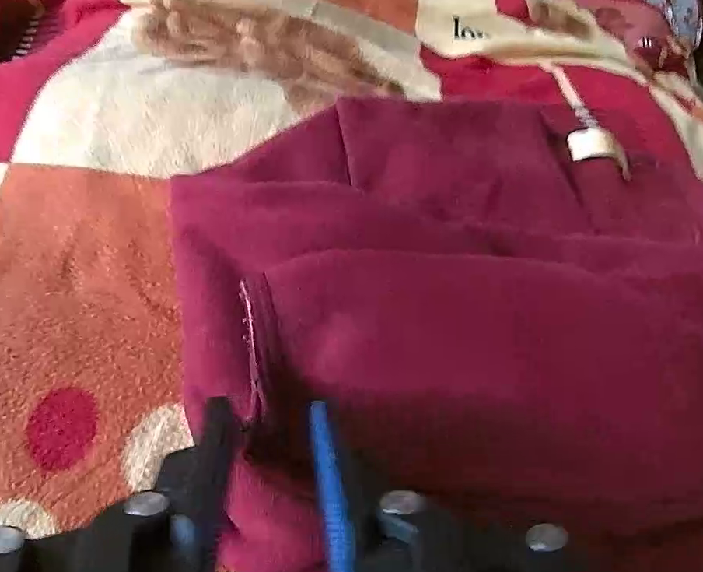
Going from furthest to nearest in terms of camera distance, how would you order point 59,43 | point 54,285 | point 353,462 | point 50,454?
point 59,43 → point 54,285 → point 50,454 → point 353,462

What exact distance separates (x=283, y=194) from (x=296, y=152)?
0.111 ft

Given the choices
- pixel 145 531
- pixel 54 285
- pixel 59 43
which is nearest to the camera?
pixel 145 531

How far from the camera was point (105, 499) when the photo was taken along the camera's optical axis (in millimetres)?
135

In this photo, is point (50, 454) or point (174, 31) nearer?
point (50, 454)

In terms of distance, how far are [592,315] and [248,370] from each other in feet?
0.414

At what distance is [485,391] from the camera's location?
146mm

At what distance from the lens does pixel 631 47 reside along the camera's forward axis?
0.640m

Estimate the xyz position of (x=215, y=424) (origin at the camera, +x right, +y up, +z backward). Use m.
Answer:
(-0.030, -0.031, -0.100)

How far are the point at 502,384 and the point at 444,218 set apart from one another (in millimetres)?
74

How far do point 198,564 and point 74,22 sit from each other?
426mm

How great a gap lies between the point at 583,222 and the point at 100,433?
22.7 cm

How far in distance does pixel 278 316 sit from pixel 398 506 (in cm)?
8.7

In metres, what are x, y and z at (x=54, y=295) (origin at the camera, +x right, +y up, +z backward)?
(-0.123, -0.004, -0.171)

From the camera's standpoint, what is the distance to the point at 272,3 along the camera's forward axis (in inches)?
12.53

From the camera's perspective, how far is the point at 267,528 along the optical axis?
4.80 inches

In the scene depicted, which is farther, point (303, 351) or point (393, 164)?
point (393, 164)

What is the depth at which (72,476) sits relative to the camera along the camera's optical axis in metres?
0.136

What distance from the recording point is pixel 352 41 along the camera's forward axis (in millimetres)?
319

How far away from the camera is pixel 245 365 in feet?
0.489

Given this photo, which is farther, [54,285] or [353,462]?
[54,285]

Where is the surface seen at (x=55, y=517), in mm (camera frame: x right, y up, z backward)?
(-97, -80, -125)

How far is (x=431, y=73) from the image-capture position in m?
0.333
